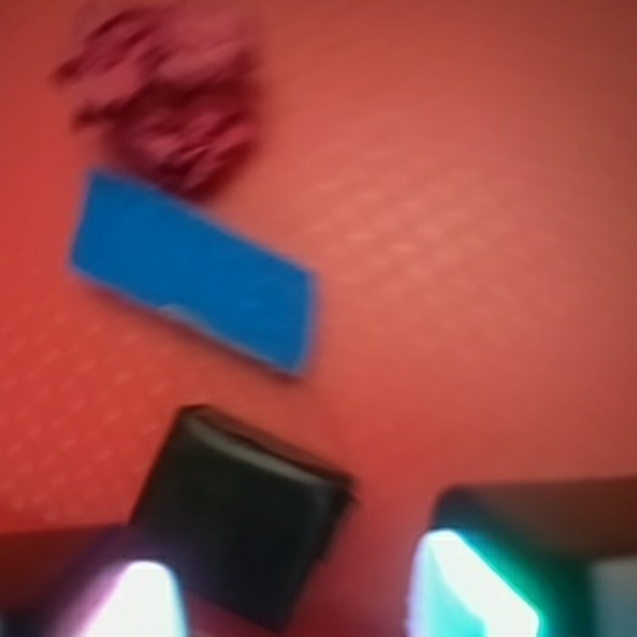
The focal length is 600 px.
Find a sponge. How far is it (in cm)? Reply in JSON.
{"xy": [194, 294], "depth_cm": 14.5}
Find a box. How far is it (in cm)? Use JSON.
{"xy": [240, 511], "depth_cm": 14.3}
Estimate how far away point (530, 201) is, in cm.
15.8
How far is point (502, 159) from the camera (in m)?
0.160
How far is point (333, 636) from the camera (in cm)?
15.5
